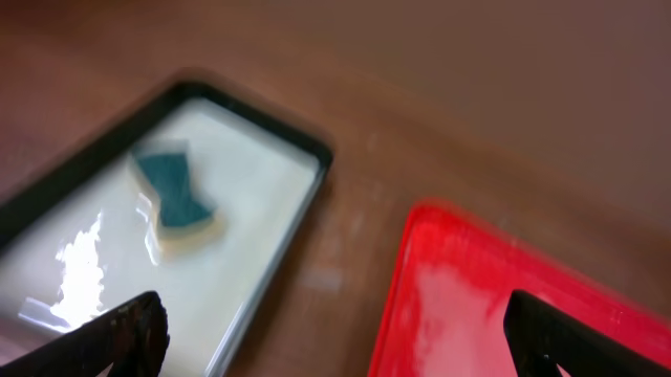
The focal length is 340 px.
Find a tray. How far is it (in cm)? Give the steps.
Position in the image: (82, 262)
Edges: (51, 172), (268, 282)
Span in the image = sqrt((268 - 51)^2 + (282 - 172)^2) = 243 px
Real span ≈ 18.7 cm
Distance = focal length * real span / span in the image = 340 * 18.7 / 243 = 26.2 cm
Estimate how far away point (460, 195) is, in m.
0.459
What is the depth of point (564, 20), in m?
0.431
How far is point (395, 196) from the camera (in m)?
0.414
